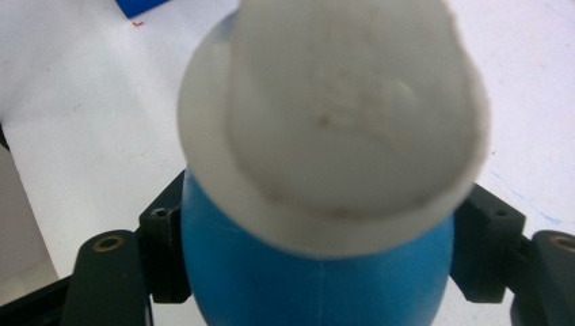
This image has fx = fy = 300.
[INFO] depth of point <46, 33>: 29 cm
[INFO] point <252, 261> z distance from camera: 6 cm
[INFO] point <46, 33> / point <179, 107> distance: 17 cm
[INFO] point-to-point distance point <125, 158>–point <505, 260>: 25 cm
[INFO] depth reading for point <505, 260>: 8 cm
